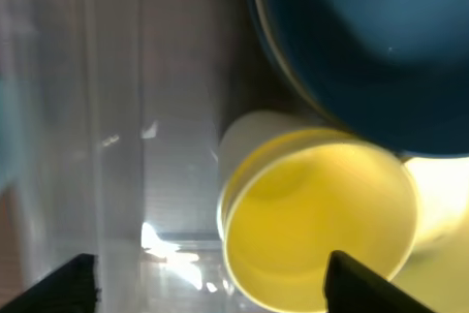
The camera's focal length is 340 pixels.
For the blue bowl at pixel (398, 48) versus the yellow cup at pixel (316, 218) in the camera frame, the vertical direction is up.
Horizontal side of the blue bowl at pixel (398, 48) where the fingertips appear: left
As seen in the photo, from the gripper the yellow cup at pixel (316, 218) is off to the right.
